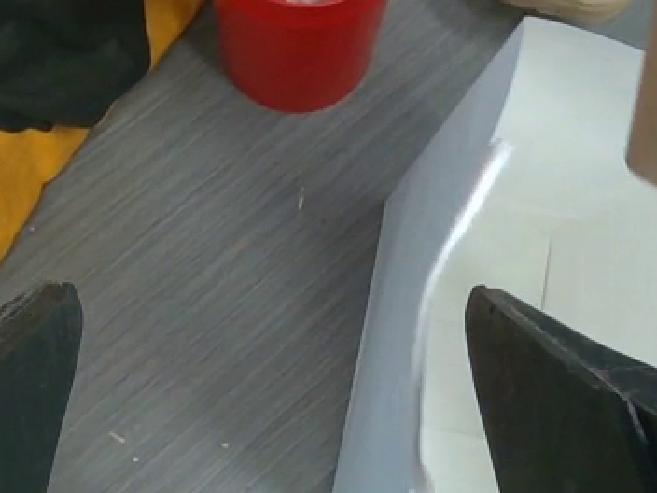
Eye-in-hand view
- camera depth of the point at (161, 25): 46 cm
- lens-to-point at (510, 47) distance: 23 cm
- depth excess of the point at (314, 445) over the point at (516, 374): 34 cm
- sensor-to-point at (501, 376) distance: 13 cm
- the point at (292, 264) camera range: 48 cm
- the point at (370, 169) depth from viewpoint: 49 cm
